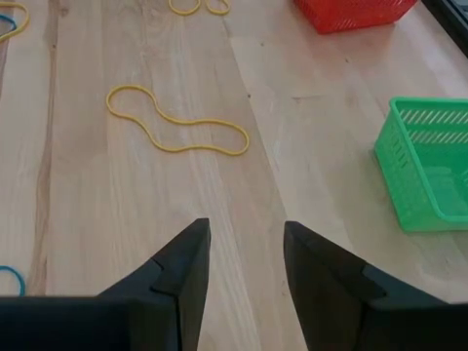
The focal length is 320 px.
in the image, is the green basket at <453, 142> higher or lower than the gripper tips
higher
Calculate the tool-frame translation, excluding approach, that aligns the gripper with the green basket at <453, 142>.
right: 22.0 centimetres / down: 2.2 centimetres
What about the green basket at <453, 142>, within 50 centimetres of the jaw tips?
yes
